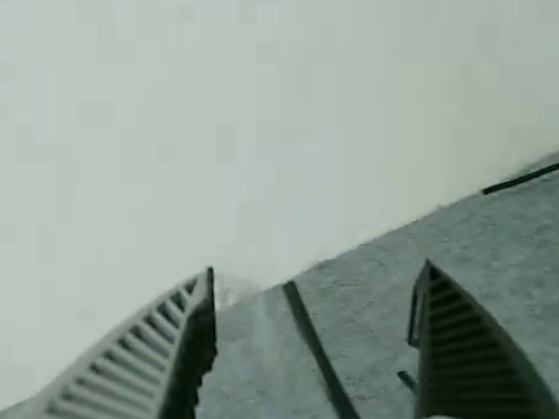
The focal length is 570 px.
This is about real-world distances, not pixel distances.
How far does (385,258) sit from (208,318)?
35.8 centimetres

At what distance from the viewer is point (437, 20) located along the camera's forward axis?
0.429 metres

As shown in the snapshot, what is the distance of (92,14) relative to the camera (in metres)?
0.385

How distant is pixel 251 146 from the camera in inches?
17.28

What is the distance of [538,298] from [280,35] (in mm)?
248

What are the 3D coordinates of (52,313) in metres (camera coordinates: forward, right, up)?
(0.464, -0.184, -0.085)

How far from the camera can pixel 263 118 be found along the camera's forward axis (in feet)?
1.419

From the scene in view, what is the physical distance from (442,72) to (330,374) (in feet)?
0.807

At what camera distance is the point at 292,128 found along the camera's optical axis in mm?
439

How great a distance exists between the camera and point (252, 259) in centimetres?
47.4

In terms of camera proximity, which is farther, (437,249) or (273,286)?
(273,286)

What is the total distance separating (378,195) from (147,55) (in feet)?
0.702

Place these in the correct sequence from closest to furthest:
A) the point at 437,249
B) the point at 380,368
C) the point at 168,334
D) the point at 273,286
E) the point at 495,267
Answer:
1. the point at 168,334
2. the point at 380,368
3. the point at 495,267
4. the point at 437,249
5. the point at 273,286

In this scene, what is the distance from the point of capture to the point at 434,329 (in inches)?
4.13

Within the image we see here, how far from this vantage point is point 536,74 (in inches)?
18.14

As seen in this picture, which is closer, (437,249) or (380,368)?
(380,368)

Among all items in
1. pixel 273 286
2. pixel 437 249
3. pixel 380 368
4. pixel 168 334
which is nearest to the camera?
pixel 168 334

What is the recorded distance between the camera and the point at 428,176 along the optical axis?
1.553ft

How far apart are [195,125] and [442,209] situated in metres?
0.221

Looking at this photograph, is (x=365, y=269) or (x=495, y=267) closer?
(x=495, y=267)

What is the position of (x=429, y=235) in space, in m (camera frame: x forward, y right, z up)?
(0.460, 0.121, -0.021)

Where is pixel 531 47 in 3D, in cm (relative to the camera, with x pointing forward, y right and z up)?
(45.2, 20.2, 13.0)

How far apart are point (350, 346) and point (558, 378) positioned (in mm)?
128
